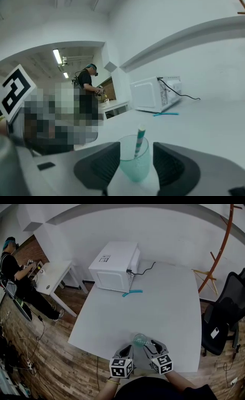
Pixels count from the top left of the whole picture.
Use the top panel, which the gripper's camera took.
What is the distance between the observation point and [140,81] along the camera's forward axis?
56.4 centimetres

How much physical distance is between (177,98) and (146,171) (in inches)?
26.24

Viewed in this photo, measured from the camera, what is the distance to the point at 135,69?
142.3 centimetres

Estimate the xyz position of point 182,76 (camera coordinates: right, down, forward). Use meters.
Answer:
(0.685, -0.266, 0.743)

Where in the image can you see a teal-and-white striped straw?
(139, 139)

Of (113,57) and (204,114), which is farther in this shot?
(113,57)

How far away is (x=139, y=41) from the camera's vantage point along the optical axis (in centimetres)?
101.8

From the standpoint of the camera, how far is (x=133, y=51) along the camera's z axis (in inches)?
46.38

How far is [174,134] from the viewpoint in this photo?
24.9 centimetres

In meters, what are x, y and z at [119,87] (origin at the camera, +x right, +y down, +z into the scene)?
(-0.076, -0.236, 1.740)

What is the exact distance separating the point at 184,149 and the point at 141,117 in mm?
466

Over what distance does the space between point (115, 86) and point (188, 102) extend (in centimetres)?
156.3

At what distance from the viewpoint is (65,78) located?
4.488 metres

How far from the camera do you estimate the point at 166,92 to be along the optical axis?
0.498 m

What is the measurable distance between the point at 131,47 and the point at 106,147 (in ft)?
4.736

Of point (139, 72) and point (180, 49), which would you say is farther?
point (139, 72)

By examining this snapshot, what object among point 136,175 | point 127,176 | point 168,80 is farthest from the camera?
point 168,80

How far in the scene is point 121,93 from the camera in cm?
170.8

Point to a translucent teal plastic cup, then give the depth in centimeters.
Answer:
[135, 168], 10.9 centimeters
